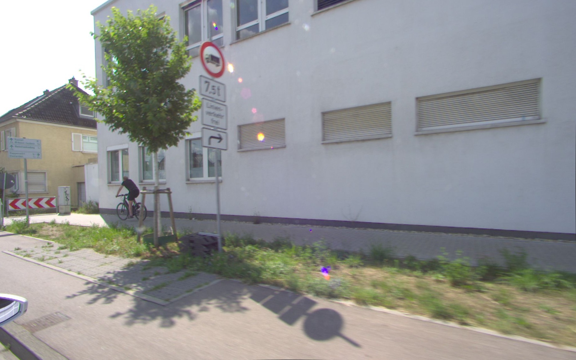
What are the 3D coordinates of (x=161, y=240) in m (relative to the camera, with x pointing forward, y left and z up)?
(6.43, 2.77, -1.14)

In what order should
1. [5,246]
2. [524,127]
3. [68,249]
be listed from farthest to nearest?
[5,246], [68,249], [524,127]

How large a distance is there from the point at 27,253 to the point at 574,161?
37.2 ft

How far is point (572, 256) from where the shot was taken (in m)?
4.78

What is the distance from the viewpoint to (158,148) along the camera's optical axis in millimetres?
6404

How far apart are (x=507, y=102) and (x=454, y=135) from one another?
3.87ft

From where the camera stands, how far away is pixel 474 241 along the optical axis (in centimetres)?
619

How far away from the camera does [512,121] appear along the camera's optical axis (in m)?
6.37

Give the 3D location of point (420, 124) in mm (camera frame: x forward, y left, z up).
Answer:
(7338, -3286, 1465)

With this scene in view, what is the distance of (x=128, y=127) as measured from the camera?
21.2 feet

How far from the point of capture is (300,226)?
887cm

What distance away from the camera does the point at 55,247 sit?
276 inches

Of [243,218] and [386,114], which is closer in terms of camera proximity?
[386,114]

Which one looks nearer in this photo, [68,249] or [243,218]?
[68,249]

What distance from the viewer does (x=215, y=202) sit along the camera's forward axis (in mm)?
10960

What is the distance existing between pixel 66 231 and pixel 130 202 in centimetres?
254

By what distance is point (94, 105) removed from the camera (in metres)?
6.37

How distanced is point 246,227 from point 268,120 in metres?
3.40

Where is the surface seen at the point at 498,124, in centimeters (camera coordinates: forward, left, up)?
(648, -462, 128)

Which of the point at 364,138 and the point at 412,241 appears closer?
the point at 412,241

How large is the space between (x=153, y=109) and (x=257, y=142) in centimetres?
458

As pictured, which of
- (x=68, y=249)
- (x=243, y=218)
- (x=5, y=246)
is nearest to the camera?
(x=68, y=249)

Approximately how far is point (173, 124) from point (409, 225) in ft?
19.9
